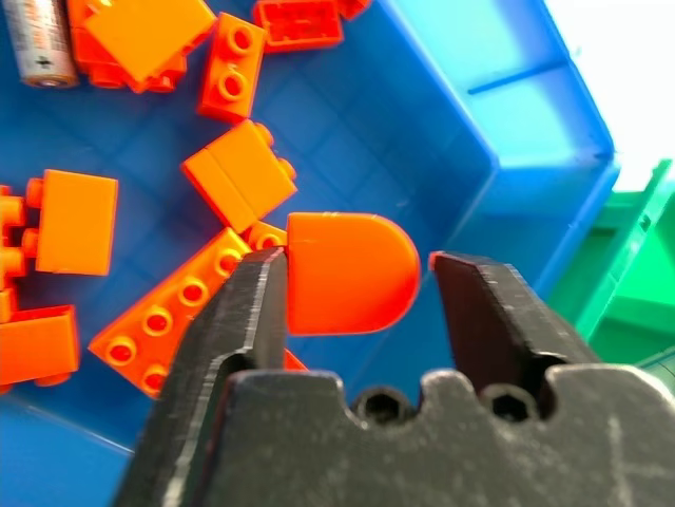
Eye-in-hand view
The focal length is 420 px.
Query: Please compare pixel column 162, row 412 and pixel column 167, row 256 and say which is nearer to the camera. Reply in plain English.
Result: Checking pixel column 162, row 412 against pixel column 167, row 256, the one with less depth is pixel column 162, row 412.
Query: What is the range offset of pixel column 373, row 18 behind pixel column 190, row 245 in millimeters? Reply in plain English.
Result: Along the viewing axis, pixel column 373, row 18 lies beyond pixel column 190, row 245 by 25mm.
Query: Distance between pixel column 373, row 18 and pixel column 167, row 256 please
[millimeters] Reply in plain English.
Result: Going straight from pixel column 373, row 18 to pixel column 167, row 256 covers 134mm.
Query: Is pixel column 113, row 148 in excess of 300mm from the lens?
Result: no
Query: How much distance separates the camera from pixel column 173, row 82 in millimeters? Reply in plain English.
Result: The distance between the lens and pixel column 173, row 82 is 146mm.
